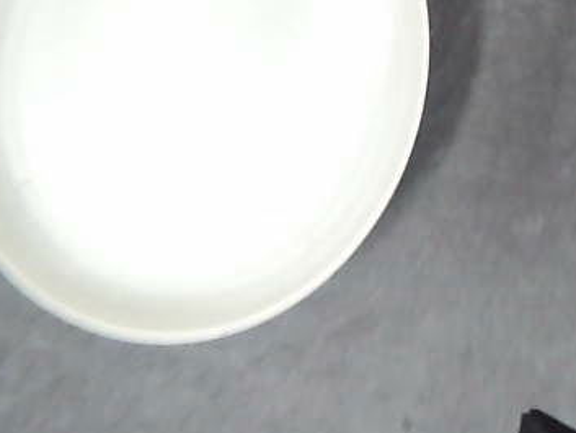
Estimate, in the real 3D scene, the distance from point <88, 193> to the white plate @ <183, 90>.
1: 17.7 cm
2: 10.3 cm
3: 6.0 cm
3
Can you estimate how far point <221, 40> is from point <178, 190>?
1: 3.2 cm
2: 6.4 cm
2
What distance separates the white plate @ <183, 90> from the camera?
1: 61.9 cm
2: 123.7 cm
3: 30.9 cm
3
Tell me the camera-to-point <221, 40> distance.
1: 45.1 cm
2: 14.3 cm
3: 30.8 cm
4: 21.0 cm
3
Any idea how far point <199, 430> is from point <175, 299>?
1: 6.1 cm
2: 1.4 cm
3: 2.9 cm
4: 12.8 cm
1
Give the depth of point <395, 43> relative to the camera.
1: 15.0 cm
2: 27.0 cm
2
